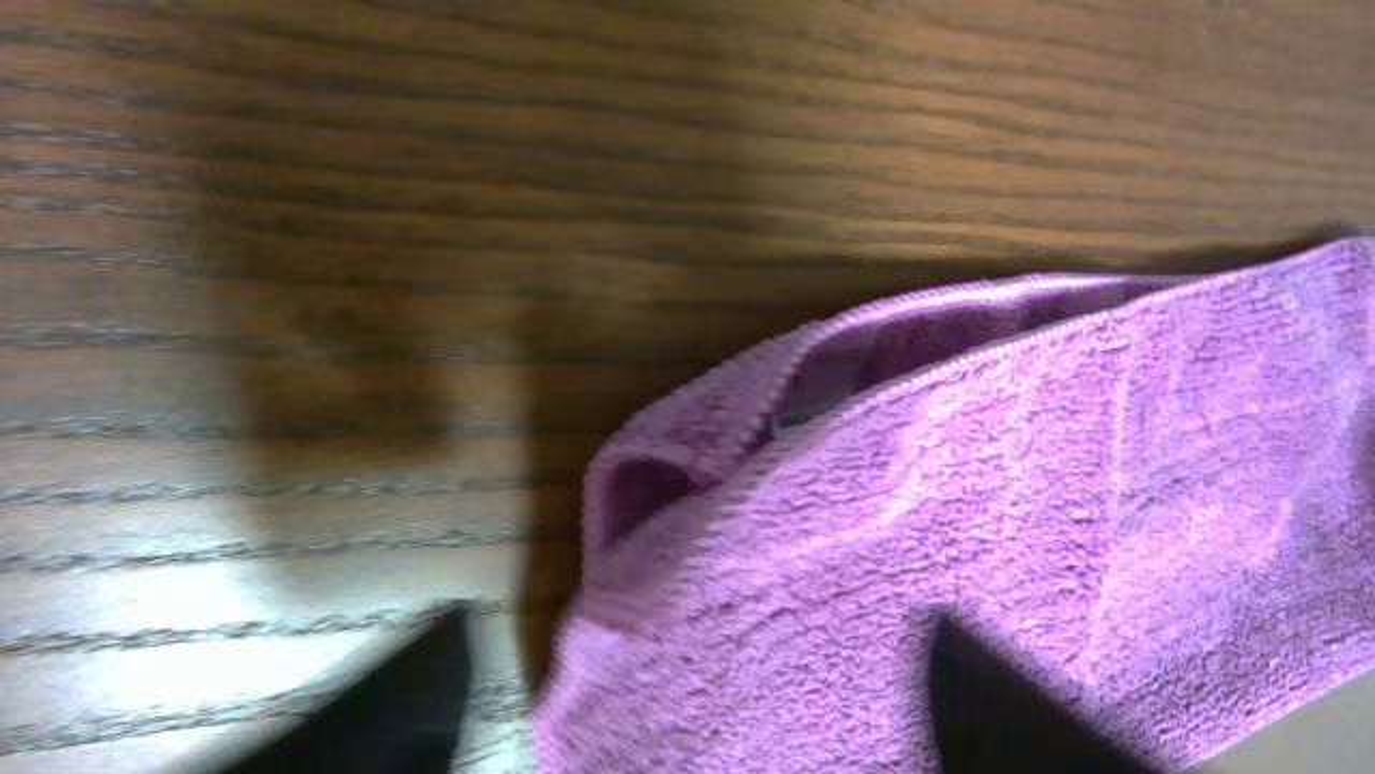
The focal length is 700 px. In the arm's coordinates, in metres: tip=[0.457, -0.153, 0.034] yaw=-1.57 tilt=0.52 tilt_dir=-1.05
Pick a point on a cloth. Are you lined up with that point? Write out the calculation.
Cloth: pixel (1053, 454)
Spot straight below the gripper: (609, 546)
Gap right in the image ≈ 0.113 m
Gap up in the image ≈ 0.003 m
Image right, in the arm's axes = (cos(yaw), sin(yaw)) = (cos(-1.57), sin(-1.57)) = (0.001, -1.000)
Image up, in the arm's axes = (-sin(yaw), cos(yaw)) = (1.000, 0.001)
Move = gap right × image right + gap up × image up = 0.113 × (0.001, -1.000) + 0.003 × (1.000, 0.001) = (0.003, -0.113) m
Goal = tip + move = (0.457, -0.153) + (0.003, -0.113) = (0.460, -0.266) m
Length of the move = √(0.003² + (-0.113)²) = 0.113 m
Lined up (within 0.02 m)? 0.113 ≥ 0.02, so no
